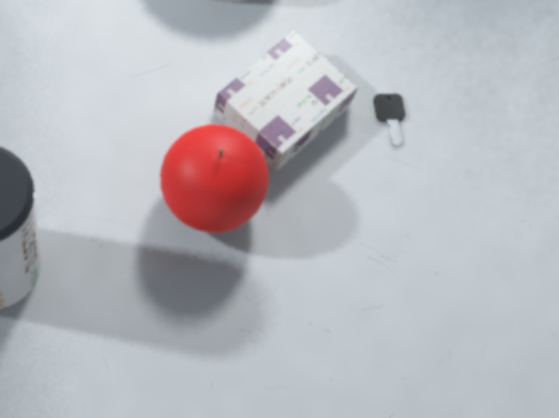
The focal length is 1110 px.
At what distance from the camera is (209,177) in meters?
0.722

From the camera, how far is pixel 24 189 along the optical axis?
0.638 meters

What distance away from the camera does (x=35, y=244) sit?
69.0 centimetres

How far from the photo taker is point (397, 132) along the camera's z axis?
0.833 m

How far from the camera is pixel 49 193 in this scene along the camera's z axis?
30.35 inches

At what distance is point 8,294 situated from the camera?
2.324 feet

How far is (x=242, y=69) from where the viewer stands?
2.746 ft

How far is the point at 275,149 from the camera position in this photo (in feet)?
2.569

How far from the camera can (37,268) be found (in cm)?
72.4

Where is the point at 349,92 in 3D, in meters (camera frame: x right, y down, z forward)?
(0.051, -0.085, 0.809)
